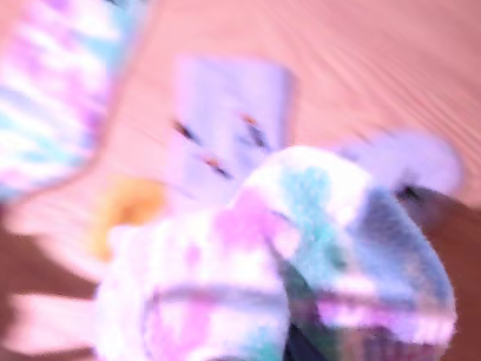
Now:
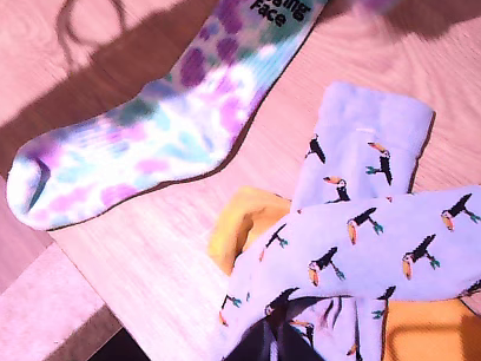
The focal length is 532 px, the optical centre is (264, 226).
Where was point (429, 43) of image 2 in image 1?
[273, 2]
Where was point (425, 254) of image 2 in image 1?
hidden
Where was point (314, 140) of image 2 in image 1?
[178, 123]
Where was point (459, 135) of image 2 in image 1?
[316, 89]
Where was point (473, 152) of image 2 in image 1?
[334, 106]
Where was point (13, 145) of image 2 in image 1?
out of view
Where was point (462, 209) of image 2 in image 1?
hidden
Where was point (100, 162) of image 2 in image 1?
out of view
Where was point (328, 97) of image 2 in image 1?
[183, 74]
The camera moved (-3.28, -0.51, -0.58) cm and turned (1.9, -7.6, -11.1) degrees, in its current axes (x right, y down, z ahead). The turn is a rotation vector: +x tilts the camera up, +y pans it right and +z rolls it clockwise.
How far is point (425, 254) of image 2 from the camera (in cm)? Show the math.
In image 1: hidden, so can't triangulate
Estimated depth ~ 33.6 cm
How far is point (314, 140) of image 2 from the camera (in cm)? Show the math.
In image 1: (178, 123)
Lens distortion: small
Without the rotation = (178, 123) rotated by (-1.9, 7.6, 11.1) degrees = (268, 134)
Disparity in x = 268 - 314 = -46 px
Pixels from centre = 268 - 264 = 4 px
Depth = (focal length * move right - pixels from centre * move ahead) / disparity = (532 * (-3.28) - 4 * (-0.58)) / (-46) = (-1744.96 - (-2.32)) / (-46) = -1742.64 / (-46) = 37.9 cm
